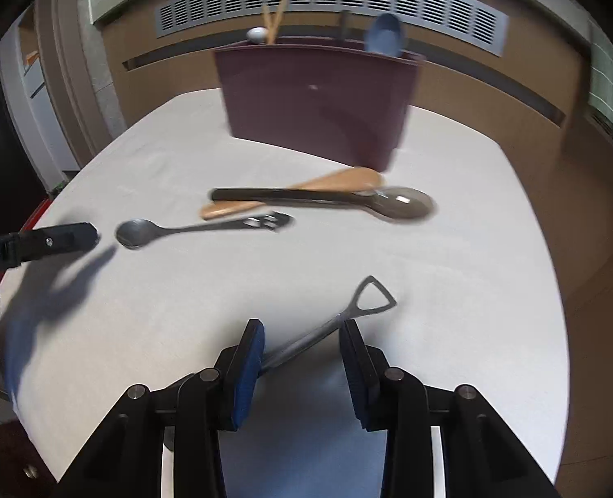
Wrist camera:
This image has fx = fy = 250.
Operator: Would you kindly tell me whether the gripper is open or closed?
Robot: The gripper is open.
Operator: How far away does the maroon utensil holder at (317, 99) sit from the point where this was shot? Roughly is fine.
Robot: ~18 centimetres
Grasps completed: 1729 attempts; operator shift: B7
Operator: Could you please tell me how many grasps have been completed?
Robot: 1729 attempts
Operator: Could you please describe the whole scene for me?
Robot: A white tabletop holds several long utensils, including metal spoons and a wooden one, with a dark maroon container of more utensils behind them. Black gripper fingers reach in from the bottom of the view, near a slim grey utensil with a triangular loop at its end. Brown panelling and a slotted vent can be seen in the background.
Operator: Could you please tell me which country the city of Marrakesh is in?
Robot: Marrakesh is in Morocco.
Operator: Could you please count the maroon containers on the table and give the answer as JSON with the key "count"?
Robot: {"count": 1}
